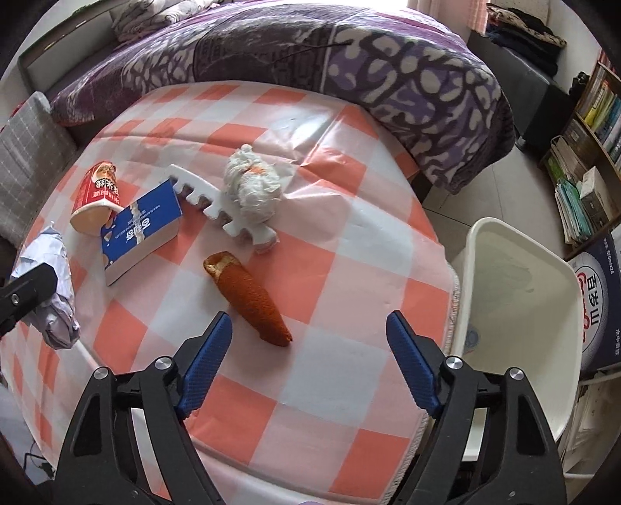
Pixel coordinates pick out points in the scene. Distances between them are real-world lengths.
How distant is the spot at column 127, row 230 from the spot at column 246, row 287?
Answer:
0.132 m.
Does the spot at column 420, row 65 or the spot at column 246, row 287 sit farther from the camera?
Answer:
The spot at column 420, row 65.
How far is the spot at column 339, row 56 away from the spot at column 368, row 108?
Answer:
0.096 m.
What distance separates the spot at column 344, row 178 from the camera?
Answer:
0.210 m.
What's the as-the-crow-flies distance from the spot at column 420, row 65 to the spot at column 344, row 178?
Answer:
0.233 m.
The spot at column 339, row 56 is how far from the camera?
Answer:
0.260 m.
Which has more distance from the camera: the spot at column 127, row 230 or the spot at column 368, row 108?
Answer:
The spot at column 368, row 108.
